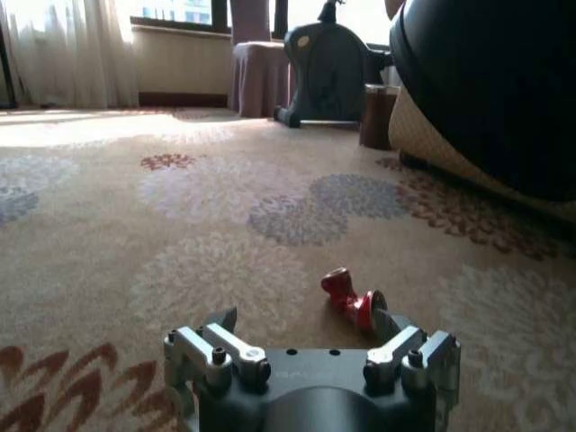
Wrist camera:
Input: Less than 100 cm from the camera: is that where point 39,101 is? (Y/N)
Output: N.
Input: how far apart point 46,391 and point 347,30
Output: Estimated: 222.1 cm.
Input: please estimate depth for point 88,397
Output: It's 35.7 cm away.
